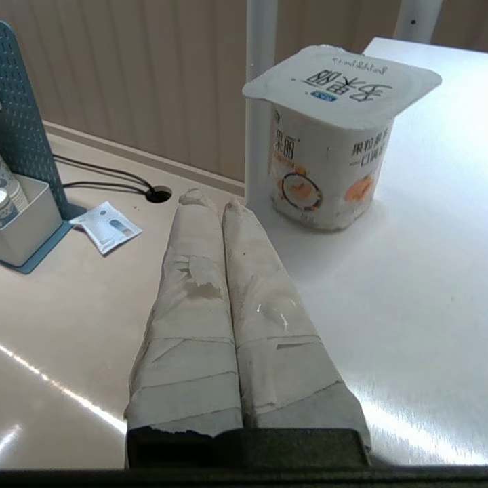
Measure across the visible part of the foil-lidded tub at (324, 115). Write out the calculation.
Actual size ≈ 8.0 cm
Edges: (273, 205), (360, 54)
Size in pixels = √((360 − 273)² + (205 − 54)²) = 174 px
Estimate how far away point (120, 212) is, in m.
0.946
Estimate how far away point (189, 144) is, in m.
0.958
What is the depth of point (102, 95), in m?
1.006
